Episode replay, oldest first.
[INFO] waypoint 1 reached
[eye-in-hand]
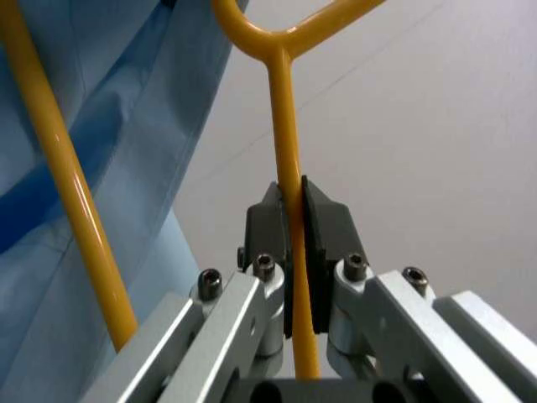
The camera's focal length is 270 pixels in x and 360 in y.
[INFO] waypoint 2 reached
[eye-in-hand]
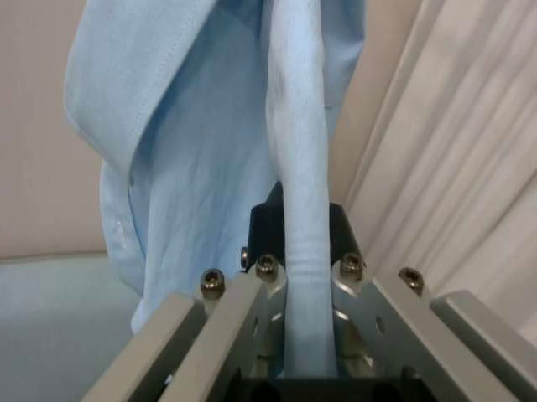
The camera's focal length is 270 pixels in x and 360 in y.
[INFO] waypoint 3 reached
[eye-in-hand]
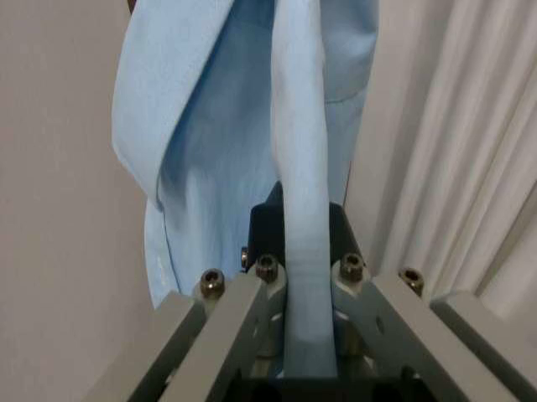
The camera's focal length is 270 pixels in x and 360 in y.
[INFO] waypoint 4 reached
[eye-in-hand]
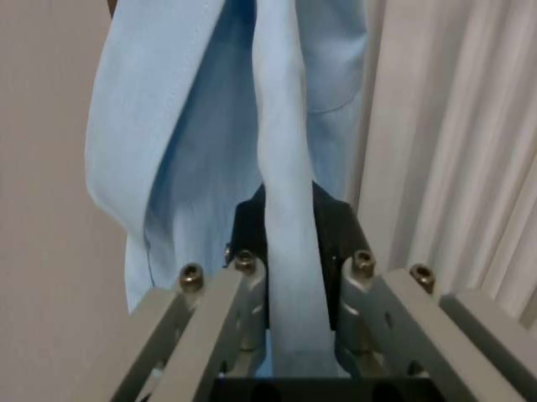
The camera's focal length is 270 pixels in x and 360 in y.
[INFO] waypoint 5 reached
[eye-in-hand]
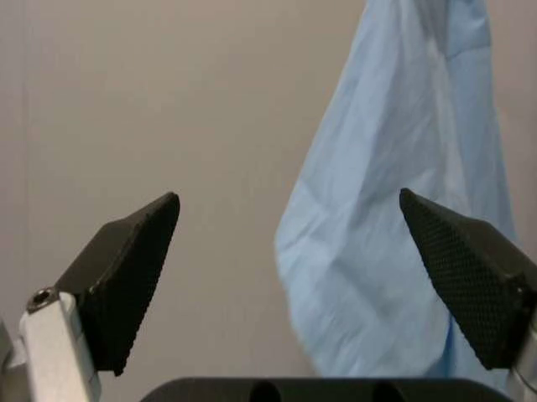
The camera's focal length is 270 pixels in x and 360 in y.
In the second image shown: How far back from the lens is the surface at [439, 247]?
57cm.
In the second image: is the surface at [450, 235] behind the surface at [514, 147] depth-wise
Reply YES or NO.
YES.
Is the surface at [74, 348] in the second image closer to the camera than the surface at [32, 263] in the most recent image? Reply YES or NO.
NO.
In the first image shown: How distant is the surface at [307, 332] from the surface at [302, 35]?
10cm.
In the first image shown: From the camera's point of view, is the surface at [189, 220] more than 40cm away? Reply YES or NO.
YES.
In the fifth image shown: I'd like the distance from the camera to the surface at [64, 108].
50cm.
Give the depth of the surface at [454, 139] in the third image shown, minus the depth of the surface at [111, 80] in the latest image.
-11cm.
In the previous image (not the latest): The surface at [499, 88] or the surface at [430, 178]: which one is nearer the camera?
The surface at [499, 88].
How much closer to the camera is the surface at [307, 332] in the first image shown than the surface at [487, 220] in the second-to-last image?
23cm.
